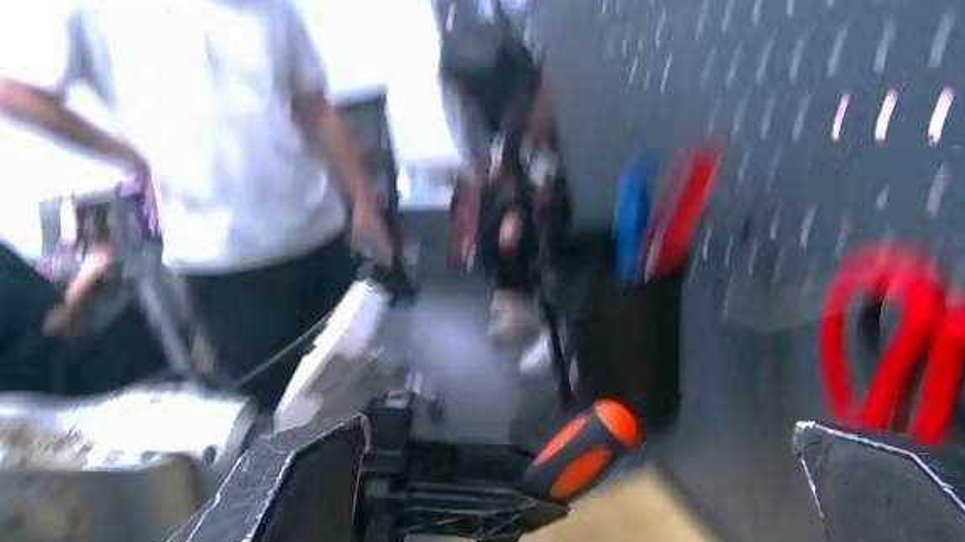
Is the handle at 593,443 more than 60 mm wide, edge to edge?
(a) Yes
(b) No
b

how long is the handle at 593,443
(a) 55 mm
(b) 20 mm
(c) 33 mm
a

Do you think the white shirt or the handle at 593,443 is closer to the camera?
(a) the white shirt
(b) the handle
b

